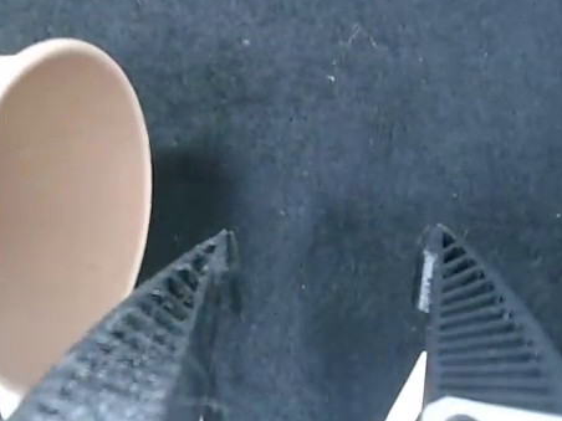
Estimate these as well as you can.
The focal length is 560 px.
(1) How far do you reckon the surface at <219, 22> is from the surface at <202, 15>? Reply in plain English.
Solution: The surface at <219, 22> and the surface at <202, 15> are 0.6 centimetres apart.
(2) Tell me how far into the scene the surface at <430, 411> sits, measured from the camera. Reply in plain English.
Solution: The estimated depth of the surface at <430, 411> from the camera is 8.2 centimetres.
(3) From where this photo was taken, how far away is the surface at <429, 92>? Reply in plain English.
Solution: Seen from the camera, the surface at <429, 92> lies at a depth of 15.6 centimetres.
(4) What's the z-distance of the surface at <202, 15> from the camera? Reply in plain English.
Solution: The depth of the surface at <202, 15> is 16.5 centimetres.
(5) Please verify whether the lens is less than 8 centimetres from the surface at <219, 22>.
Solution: No
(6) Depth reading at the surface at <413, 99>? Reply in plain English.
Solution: The distance from the camera to the surface at <413, 99> is 15.7 centimetres.
